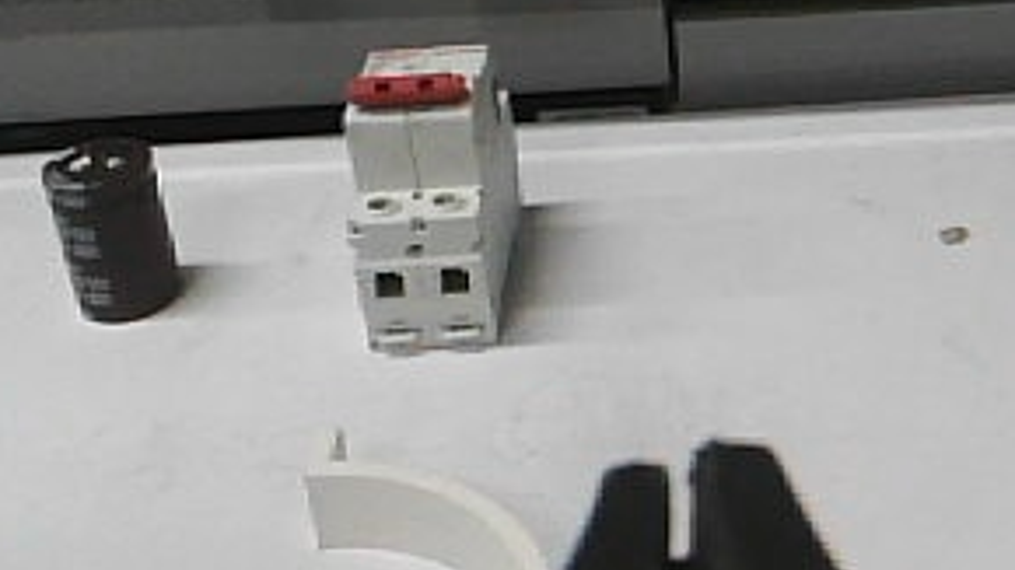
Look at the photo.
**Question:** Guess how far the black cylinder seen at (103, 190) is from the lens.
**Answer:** The black cylinder seen at (103, 190) sits about 483 millimeters away.

